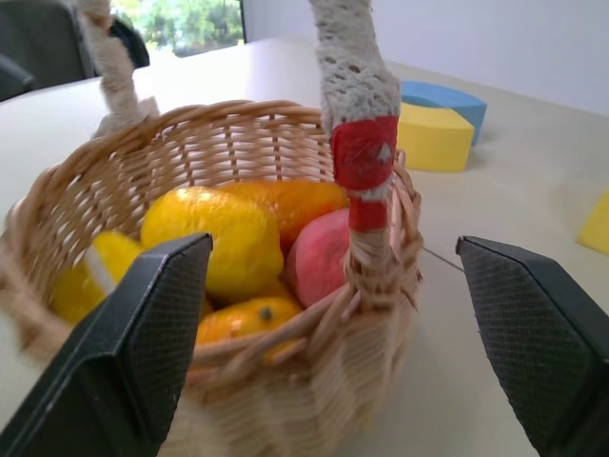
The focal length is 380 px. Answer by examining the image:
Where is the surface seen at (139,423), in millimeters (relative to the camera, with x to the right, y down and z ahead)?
(-27, 33, 63)

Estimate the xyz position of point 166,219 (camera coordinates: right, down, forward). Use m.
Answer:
(-0.067, -0.004, 0.189)

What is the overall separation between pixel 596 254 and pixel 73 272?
1.098 feet

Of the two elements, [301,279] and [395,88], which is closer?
[395,88]

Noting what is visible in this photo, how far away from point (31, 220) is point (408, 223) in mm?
168

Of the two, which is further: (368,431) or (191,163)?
(191,163)

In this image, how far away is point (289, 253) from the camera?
212mm

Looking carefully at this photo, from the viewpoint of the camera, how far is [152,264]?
0.074m

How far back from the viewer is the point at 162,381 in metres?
0.068

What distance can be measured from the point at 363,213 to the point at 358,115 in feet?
0.086

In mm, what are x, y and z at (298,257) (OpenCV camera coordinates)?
(-1, 15, 195)

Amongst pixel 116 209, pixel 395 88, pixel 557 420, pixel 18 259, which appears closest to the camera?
pixel 557 420

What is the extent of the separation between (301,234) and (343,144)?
0.123 m

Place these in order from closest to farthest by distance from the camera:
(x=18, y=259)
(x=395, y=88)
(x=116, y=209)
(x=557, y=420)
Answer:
(x=557, y=420) → (x=395, y=88) → (x=18, y=259) → (x=116, y=209)

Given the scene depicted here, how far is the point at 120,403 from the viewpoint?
0.059 meters

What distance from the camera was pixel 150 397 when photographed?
0.064m

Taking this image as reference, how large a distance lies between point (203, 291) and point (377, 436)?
0.386ft

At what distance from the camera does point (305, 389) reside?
0.370ft

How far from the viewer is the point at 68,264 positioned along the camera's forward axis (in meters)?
0.193

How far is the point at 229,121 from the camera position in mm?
249

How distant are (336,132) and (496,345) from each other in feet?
0.200

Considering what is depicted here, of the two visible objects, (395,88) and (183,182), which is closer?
(395,88)

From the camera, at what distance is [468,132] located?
0.367 meters
